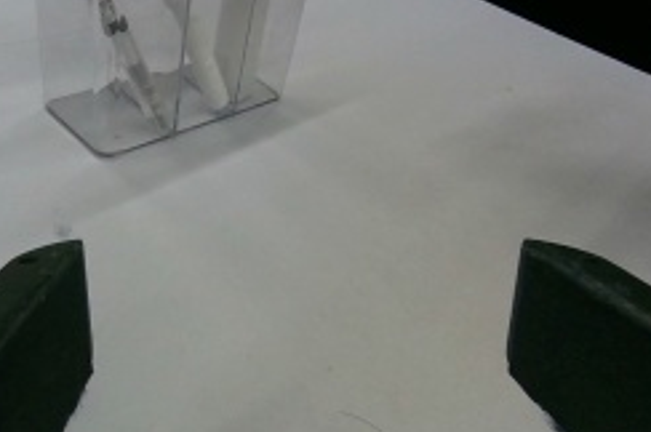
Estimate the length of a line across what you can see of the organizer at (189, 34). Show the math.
Actual span ≈ 13.0 cm
Endpoints: (41, 34), (294, 34)
Apparent span = 294 - 41 = 253 px
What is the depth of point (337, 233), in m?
0.266
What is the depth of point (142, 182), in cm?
26.9
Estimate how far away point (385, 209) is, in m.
0.286
